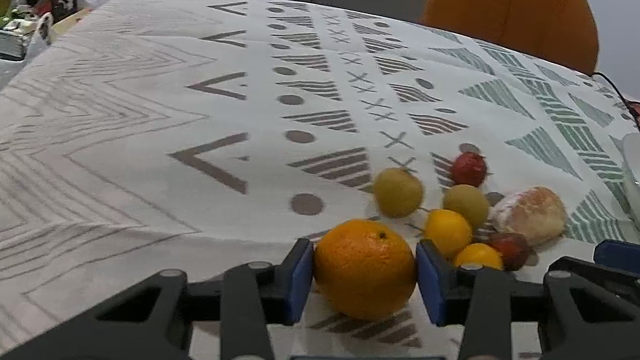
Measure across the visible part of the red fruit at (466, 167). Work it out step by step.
True size ≈ 2.4 cm
Endpoints: (451, 166), (487, 170)
Apparent size = √((487 − 451)² + (170 − 166)²) = 36 px
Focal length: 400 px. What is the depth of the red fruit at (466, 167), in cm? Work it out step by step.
Distance = focal length × true size ÷ apparent size = 400 × 2.4 ÷ 36 = 26.7 cm
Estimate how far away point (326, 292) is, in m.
0.139
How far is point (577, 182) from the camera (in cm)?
29.5
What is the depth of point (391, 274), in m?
0.133
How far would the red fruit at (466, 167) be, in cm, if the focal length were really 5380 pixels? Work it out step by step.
Distance = focal length × true size ÷ apparent size = 5380 × 2.4 ÷ 36 = 358.7 cm
